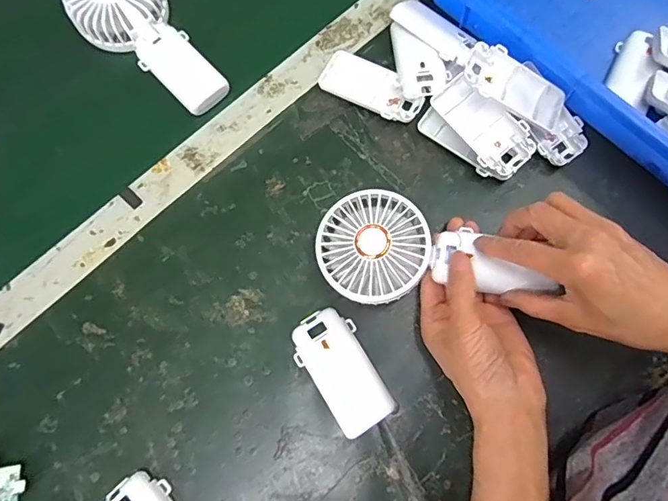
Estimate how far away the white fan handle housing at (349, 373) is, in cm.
37.8
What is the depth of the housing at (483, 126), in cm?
42.7
